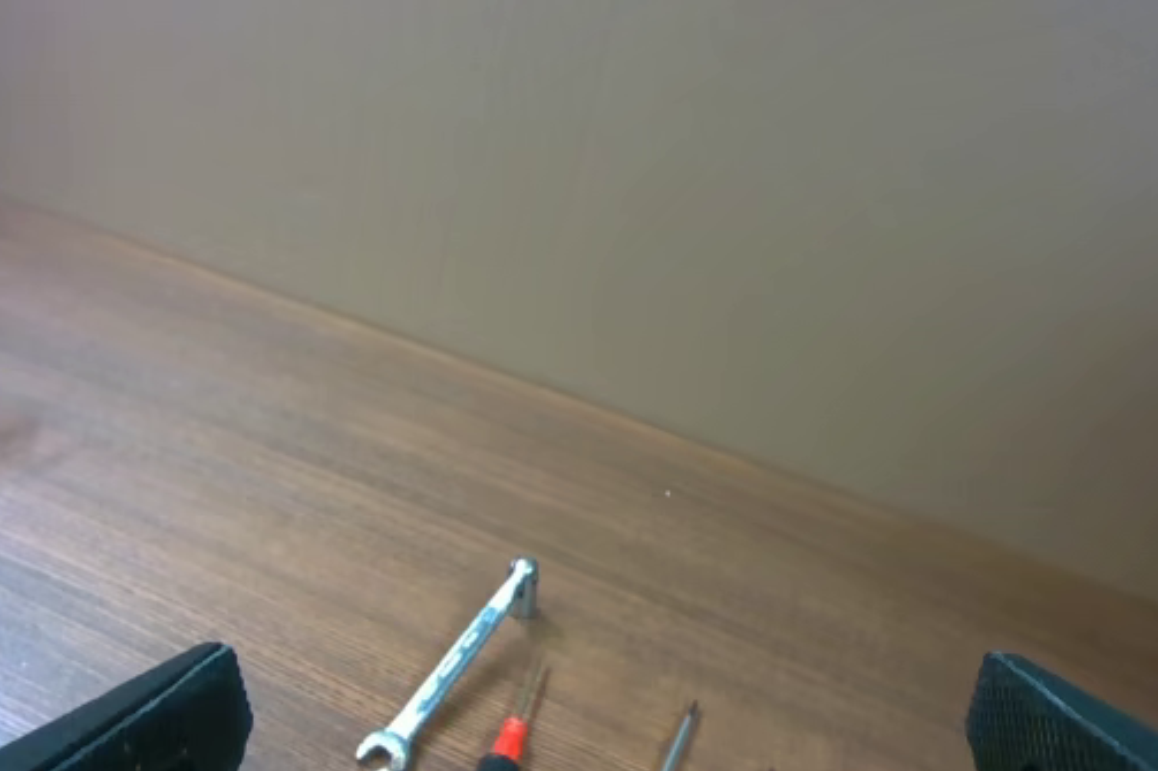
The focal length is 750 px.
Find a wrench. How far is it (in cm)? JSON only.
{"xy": [387, 744], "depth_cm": 29.3}
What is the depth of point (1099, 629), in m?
0.528
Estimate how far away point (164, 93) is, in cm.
66.7
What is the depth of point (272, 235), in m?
0.690
